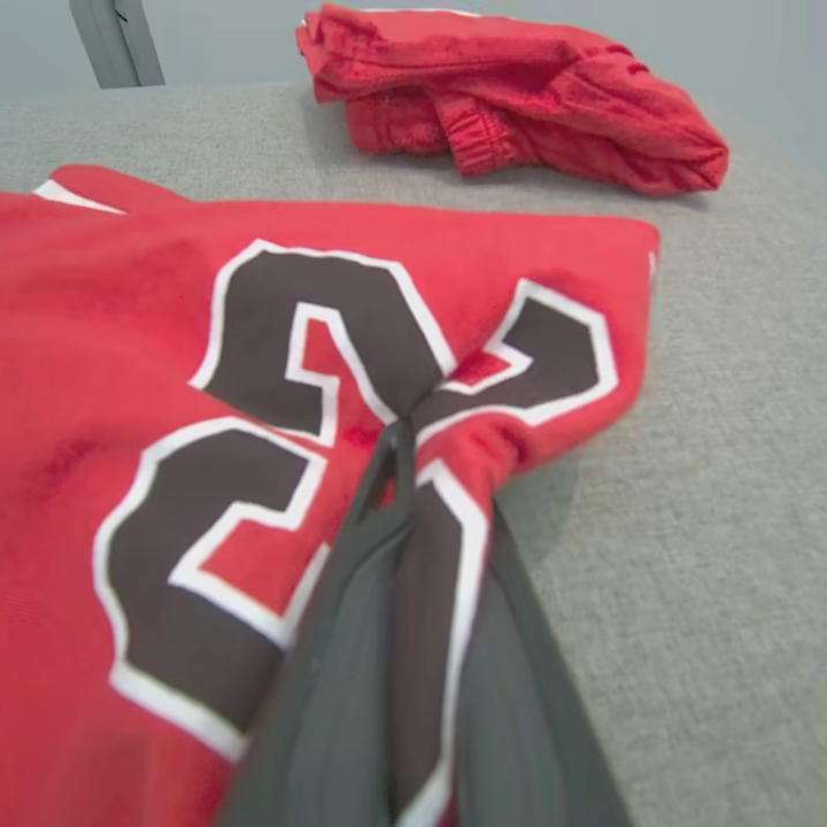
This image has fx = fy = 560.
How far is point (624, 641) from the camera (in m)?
0.12
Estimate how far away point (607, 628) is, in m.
0.12
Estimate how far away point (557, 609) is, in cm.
11.9
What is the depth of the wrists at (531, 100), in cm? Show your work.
Real size ~ 14.4 cm
Edges: (311, 78), (705, 119)
Size in the image = sqrt((705 - 311)**2 + (119 - 78)**2) = 396 px
Distance from the camera = focal length * real size / size in the image = 560 * 14.4 / 396 = 20.4 cm
